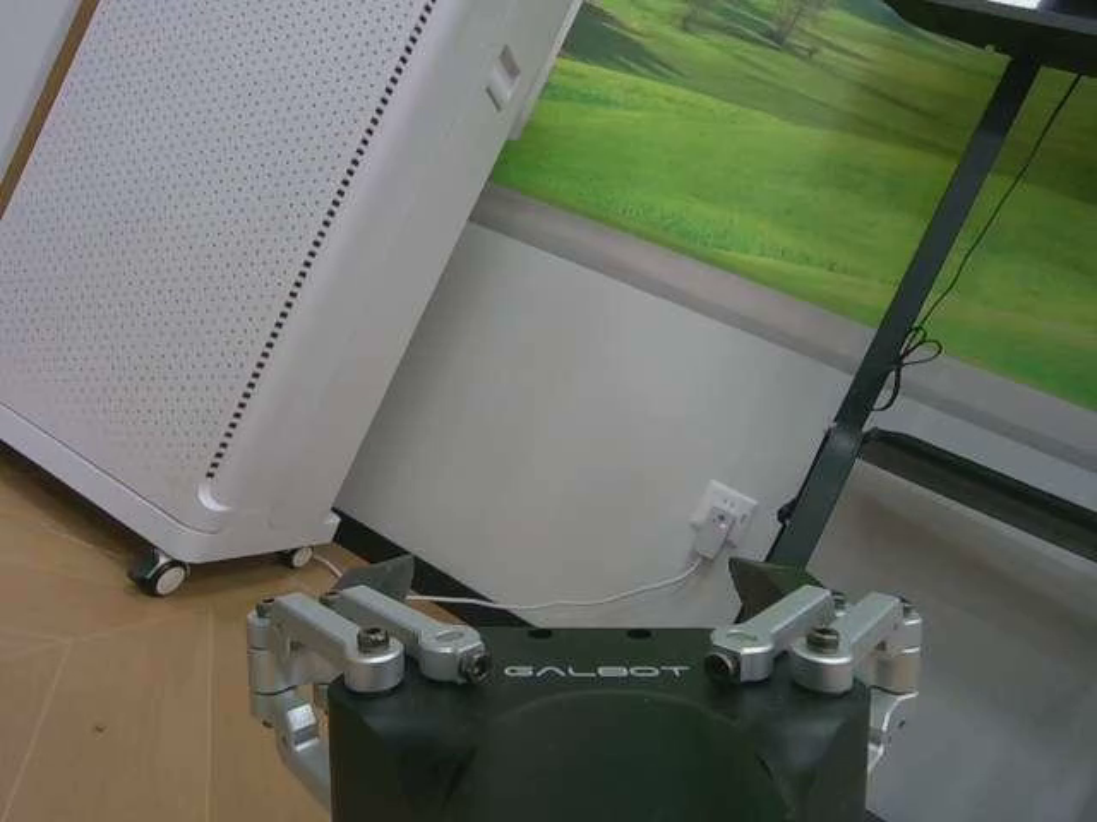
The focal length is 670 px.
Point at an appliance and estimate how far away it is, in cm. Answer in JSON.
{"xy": [252, 178], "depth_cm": 85.9}
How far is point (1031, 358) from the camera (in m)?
1.033
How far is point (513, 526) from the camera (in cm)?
123.6
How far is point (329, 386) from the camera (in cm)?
94.1
